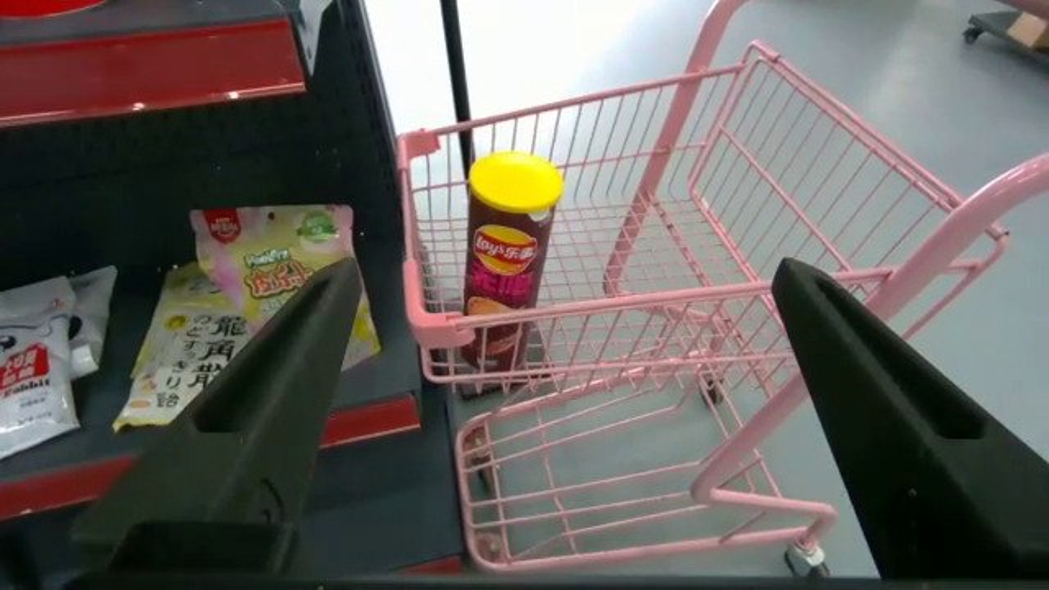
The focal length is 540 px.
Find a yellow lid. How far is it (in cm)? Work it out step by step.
Pixel: (515, 181)
Edges: (469, 182), (563, 182)
Span in pixels = 563 − 469 = 94 px
Physical span ≈ 6.8 cm
Distance = focal length × physical span ÷ span in pixels = 540 × 6.8 ÷ 94 = 39.1 cm
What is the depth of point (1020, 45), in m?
2.23
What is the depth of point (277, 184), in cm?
72.2
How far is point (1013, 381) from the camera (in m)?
1.29
